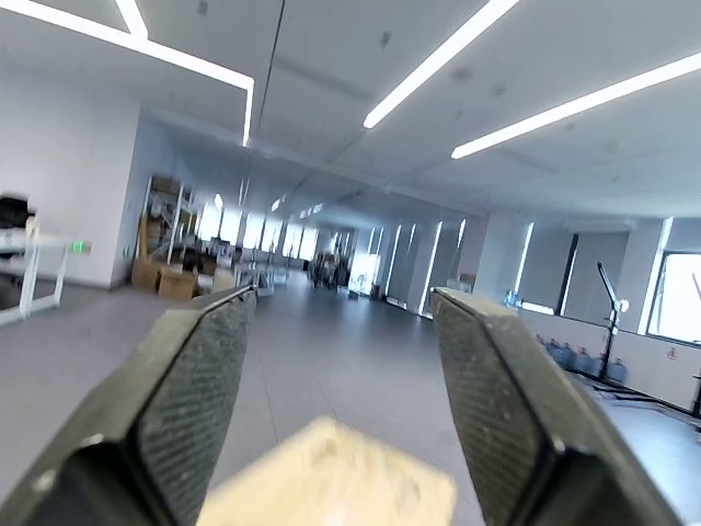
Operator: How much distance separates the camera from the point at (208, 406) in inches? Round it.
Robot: ~3 inches.
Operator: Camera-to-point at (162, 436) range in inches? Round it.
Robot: ~2 inches.
